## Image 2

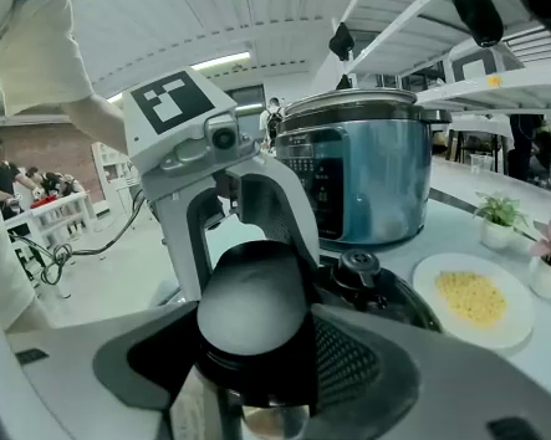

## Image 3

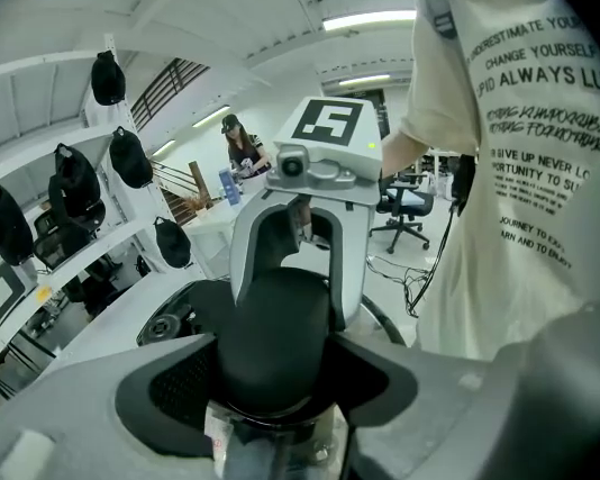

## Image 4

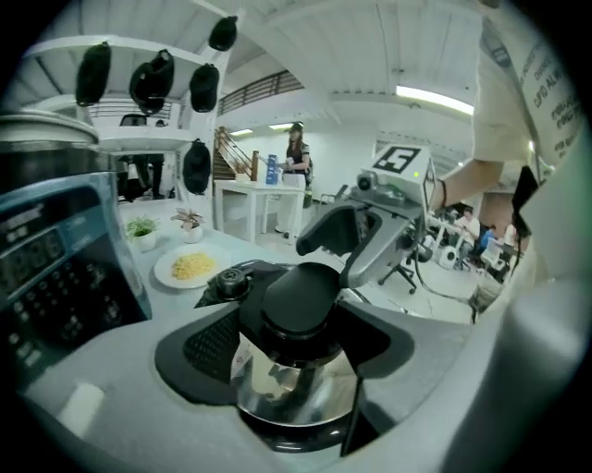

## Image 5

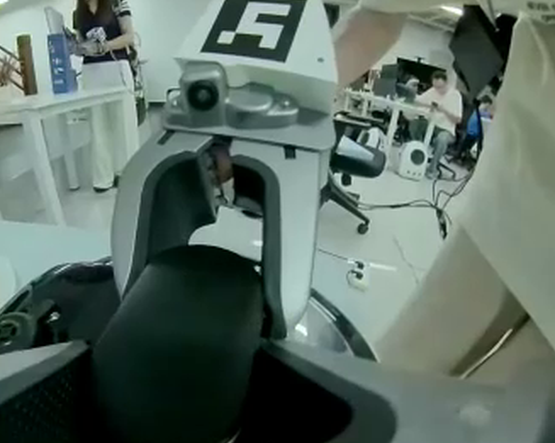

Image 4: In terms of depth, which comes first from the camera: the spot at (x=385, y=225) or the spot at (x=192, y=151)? the spot at (x=385, y=225)
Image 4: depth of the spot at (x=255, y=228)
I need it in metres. 2.11 metres
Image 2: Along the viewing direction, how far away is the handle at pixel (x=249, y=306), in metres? 0.09 metres
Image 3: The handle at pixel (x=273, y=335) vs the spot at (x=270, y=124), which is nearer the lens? the handle at pixel (x=273, y=335)
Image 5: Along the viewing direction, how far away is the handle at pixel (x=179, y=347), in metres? 0.08 metres
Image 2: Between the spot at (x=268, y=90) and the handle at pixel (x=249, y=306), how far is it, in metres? 5.23 metres
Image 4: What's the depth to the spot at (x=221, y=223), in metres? 1.43 metres
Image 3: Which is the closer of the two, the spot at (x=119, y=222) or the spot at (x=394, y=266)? the spot at (x=119, y=222)
